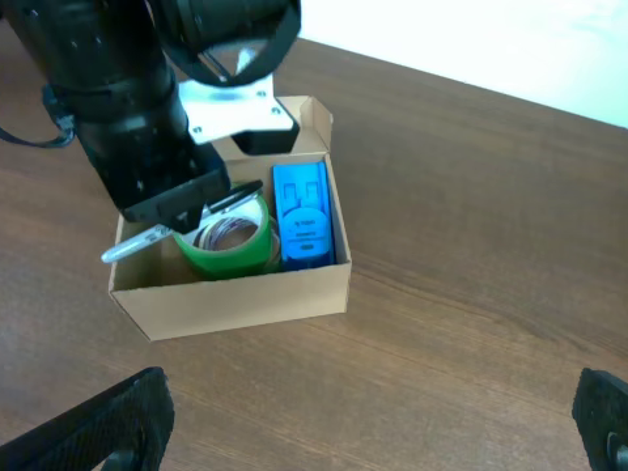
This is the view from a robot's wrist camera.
Q1. In which direction and by how much should the end effector translate sideways to align with the box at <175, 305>?
A1. My estimate is 0.172 m to the left.

Q2. Left of the end effector or right of it, where's the blue case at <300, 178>?
A2. Pretty sure it's left.

Q3. How far am I from the green tape roll at <237, 262>, measured at the fingertips?
A3. Estimated at 0.329 m.

